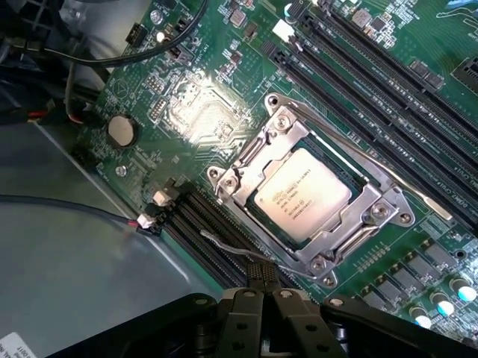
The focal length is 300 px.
Query: From this photo, how wide is the small square silver cpu?
[1] 0.8 centimeters
[2] 1.7 centimeters
[3] 3.7 centimeters
[4] 0.4 centimeters
Result: 3
Query: Can you measure the small square silver cpu at column 304, row 194 to the green motherboard at column 172, row 92?
[1] 10.1 centimeters
[2] 14.9 centimeters
Result: 1
